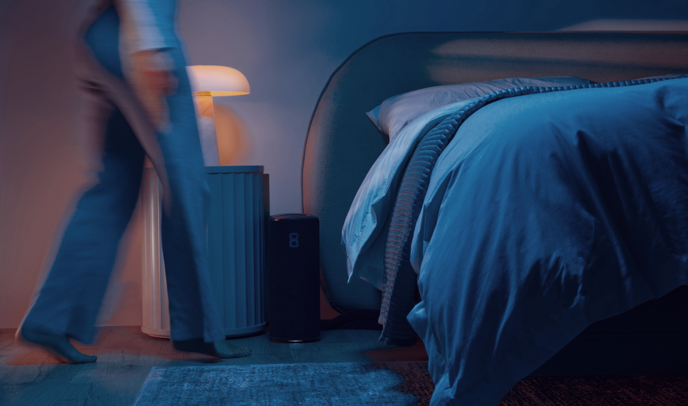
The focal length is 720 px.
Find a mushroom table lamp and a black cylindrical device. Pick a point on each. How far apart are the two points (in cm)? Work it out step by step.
Mushroom table lamp: pixel (203, 101), depth ≈ 261.8 cm
Black cylindrical device: pixel (293, 277), depth ≈ 243.9 cm
Gap in the image plane ≈ 70.6 cm
Depth gap = 261.8 - 243.9 = 17.9 cm
Distance = √(gap in the image plane² + depth gap²) = √(70.6² + 17.9²) = 72.8 cm
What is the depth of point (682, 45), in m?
3.06
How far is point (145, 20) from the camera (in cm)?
158.9
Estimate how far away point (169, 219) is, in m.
1.58
